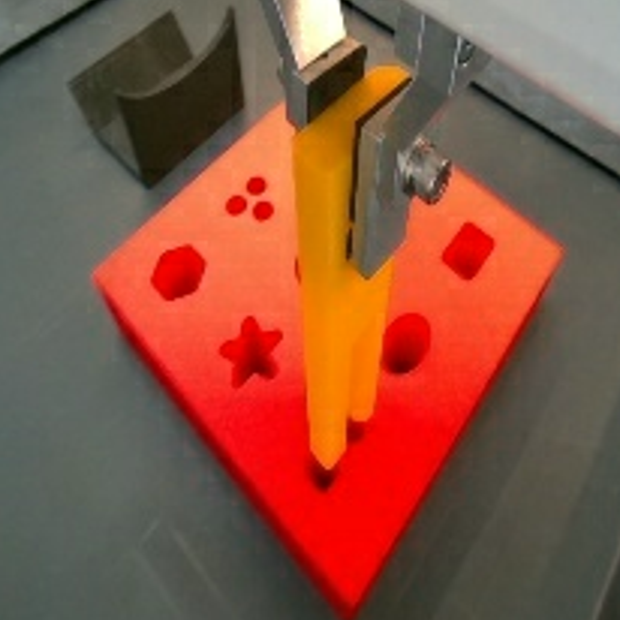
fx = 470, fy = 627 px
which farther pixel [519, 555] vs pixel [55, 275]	Pixel [55, 275].
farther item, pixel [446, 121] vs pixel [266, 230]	Pixel [446, 121].
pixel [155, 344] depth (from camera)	11.5 inches.
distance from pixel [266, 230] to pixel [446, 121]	8.8 inches.
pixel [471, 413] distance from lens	10.9 inches.
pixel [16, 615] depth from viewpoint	10.7 inches.
